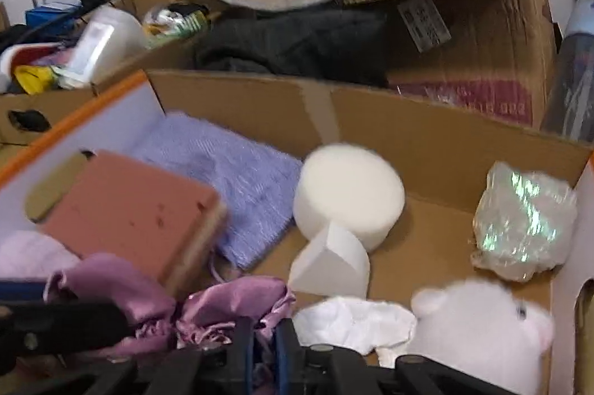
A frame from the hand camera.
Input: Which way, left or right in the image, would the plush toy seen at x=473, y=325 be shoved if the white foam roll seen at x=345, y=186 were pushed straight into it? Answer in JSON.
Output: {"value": "right"}
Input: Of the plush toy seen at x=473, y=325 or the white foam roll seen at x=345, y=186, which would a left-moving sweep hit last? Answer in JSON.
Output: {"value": "the white foam roll"}
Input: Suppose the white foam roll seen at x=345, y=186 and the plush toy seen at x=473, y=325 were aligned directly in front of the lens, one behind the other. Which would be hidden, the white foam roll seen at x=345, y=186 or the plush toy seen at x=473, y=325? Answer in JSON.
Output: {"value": "the white foam roll"}
